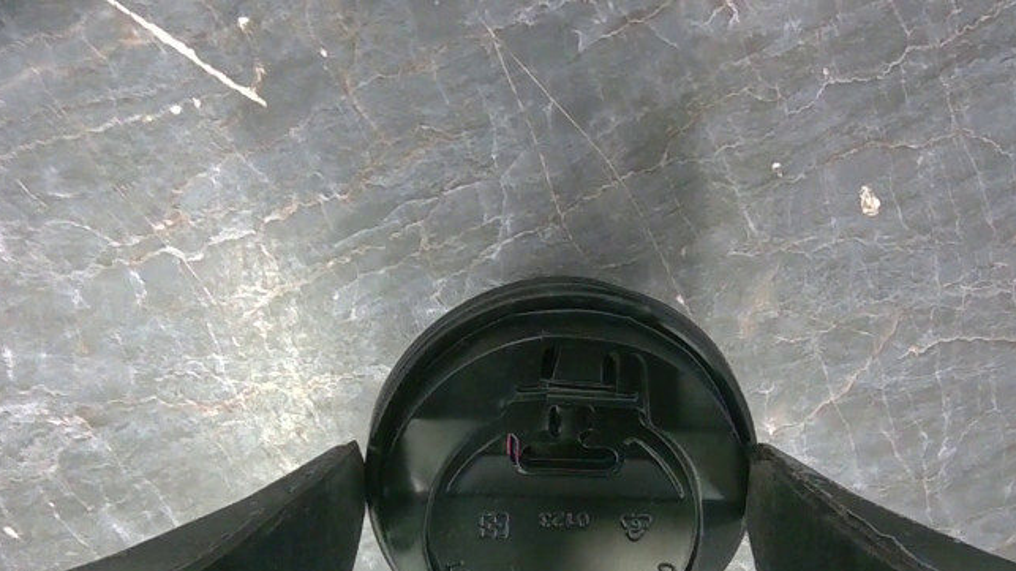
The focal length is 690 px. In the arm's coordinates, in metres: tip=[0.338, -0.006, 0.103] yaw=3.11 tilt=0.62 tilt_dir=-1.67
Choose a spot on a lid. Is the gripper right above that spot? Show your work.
Lid: at (560, 442)
Spot straight below the gripper: (551, 458)
Gap right in the image ≈ 0.001 m
Gap up in the image ≈ 0.007 m
Image right, in the arm's axes = (cos(yaw), sin(yaw)) = (cos(3.11), sin(3.11)) = (-1.000, 0.032)
Image up, in the arm's axes = (-sin(yaw), cos(yaw)) = (-0.032, -1.000)
Move = gap right × image right + gap up × image up = 0.001 × (-1.000, 0.032) + 0.007 × (-0.032, -1.000) = (-0.001, -0.007) m
Target = tip + move = (0.338, -0.006) + (-0.001, -0.007) = (0.337, -0.013) m
Distance to move = √((-0.001)² + (-0.007)²) = 0.007 m
Lined up (within 0.02 m)? 0.007 < 0.02, so yes
